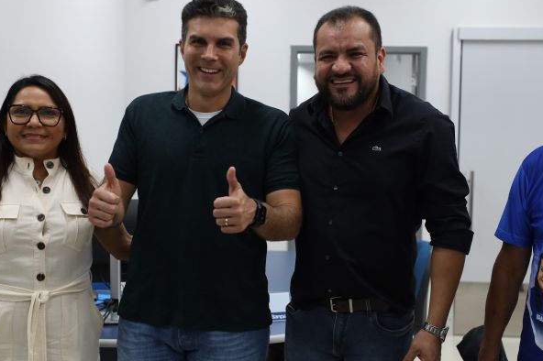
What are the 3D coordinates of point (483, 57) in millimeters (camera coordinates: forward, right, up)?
(4548, 1716, 998)

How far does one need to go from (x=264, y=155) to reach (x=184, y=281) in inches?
16.2

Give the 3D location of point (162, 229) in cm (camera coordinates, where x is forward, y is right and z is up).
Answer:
(153, -30, -13)

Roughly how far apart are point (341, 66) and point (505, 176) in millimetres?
3474

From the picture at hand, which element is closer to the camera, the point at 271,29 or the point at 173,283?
the point at 173,283

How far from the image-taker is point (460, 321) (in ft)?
15.3

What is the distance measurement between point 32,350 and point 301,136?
0.99 metres

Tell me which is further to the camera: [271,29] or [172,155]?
[271,29]

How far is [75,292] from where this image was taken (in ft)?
5.35

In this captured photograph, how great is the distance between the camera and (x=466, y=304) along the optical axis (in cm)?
464

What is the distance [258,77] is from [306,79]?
76 centimetres

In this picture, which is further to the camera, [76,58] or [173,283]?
[76,58]

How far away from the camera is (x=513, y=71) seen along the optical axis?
14.9ft

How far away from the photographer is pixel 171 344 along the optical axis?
1.52 meters

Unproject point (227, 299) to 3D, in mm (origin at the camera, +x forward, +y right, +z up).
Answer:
(1502, -120, -321)

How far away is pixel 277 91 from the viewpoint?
15.3 ft

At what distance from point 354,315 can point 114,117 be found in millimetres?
3324

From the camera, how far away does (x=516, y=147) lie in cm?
456

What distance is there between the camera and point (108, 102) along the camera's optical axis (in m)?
4.23

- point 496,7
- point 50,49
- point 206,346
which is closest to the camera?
point 206,346

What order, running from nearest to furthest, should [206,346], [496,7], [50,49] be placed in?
[206,346] < [50,49] < [496,7]

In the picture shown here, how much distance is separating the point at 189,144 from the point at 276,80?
10.6ft

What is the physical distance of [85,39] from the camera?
3.69 m
